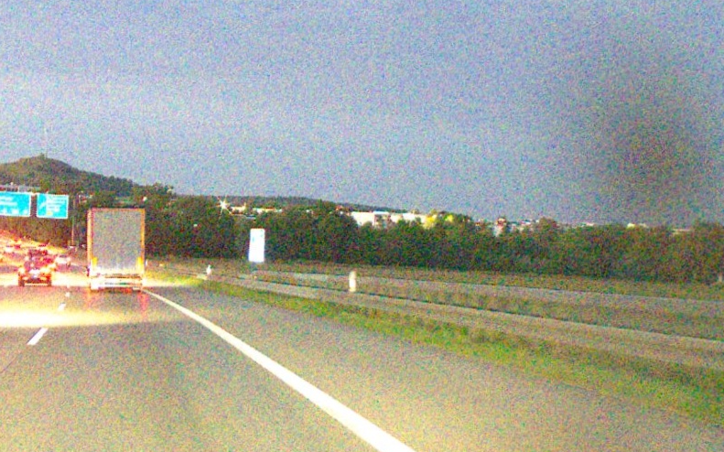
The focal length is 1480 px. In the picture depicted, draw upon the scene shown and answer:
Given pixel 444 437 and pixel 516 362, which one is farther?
pixel 516 362

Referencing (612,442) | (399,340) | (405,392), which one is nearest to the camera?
(612,442)

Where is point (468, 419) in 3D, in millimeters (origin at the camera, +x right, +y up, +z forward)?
(1039, -1826, 14809)

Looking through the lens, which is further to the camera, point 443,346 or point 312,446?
point 443,346

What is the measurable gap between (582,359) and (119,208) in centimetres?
4756

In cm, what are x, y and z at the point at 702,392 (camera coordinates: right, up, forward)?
(367, -174, 1663)

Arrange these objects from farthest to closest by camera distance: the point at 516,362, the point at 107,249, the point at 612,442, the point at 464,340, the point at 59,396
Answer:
1. the point at 107,249
2. the point at 464,340
3. the point at 516,362
4. the point at 59,396
5. the point at 612,442

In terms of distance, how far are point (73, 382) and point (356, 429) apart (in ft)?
19.3

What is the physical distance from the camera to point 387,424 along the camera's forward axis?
14.1 meters

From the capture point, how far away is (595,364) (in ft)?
65.7

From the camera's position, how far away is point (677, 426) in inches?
573

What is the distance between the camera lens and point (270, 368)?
21.2 m

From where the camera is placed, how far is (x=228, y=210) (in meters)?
73.6

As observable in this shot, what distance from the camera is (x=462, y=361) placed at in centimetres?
2325

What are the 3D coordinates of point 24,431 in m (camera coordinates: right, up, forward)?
(-2.99, -1.74, 12.90)

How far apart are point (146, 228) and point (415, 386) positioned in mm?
49430

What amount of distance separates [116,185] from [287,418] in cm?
5345

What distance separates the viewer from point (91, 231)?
66231 mm

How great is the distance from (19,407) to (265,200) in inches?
2320

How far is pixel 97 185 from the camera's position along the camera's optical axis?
6667 cm

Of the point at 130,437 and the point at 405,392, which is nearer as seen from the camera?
the point at 130,437

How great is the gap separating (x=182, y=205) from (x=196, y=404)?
5212 centimetres

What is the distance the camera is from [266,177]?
73.7 m
